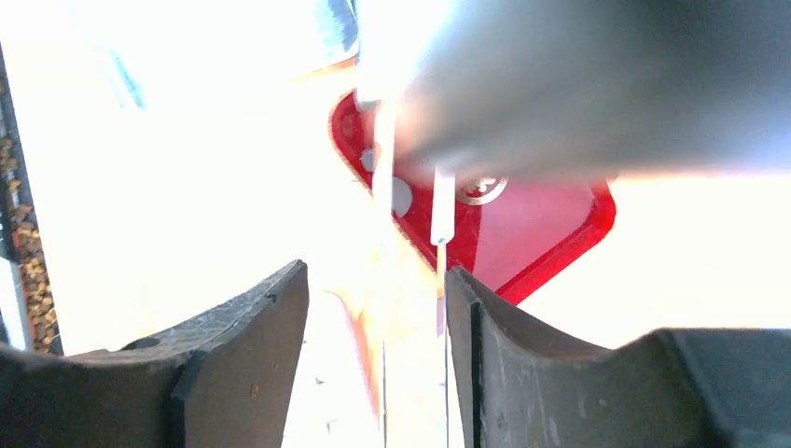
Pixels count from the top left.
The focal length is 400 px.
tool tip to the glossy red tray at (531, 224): 25.6 cm.
